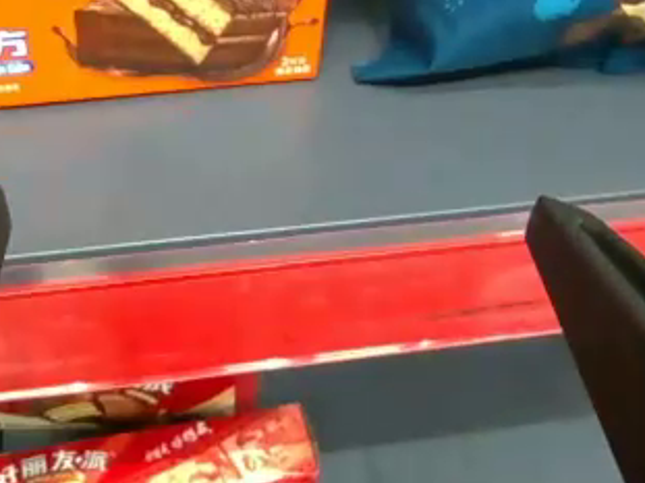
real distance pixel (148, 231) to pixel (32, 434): 43 cm
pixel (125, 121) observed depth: 26 cm
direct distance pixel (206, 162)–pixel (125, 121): 4 cm
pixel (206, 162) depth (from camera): 25 cm
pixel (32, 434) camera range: 56 cm
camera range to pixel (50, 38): 24 cm
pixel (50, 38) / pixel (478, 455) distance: 52 cm
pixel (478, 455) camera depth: 62 cm
